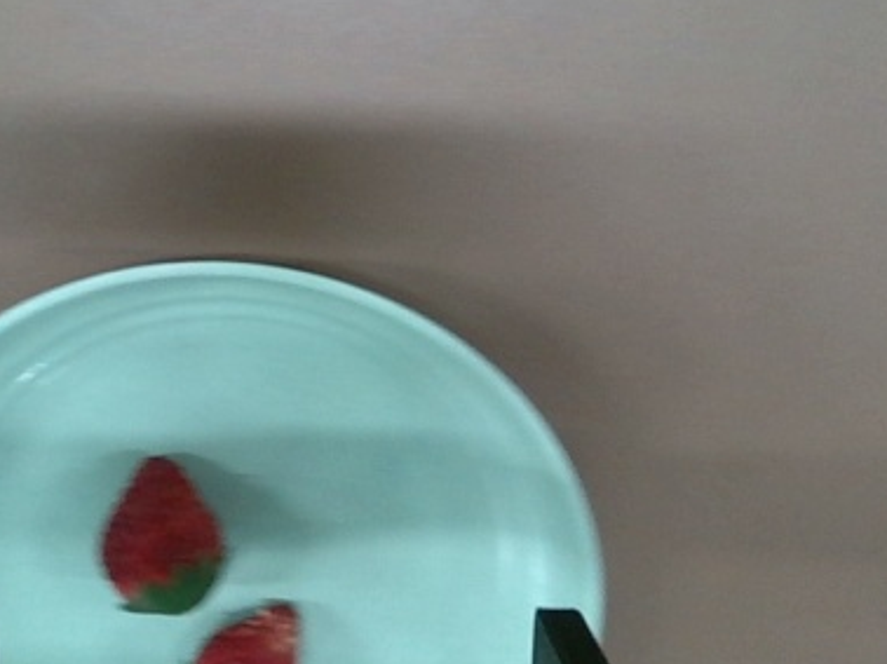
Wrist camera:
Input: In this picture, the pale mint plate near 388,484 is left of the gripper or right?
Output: right
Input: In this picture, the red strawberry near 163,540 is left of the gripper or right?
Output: left
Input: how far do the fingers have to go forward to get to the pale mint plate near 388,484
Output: approx. 8.5 centimeters
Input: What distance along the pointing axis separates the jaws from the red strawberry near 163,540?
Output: approx. 6.2 centimeters
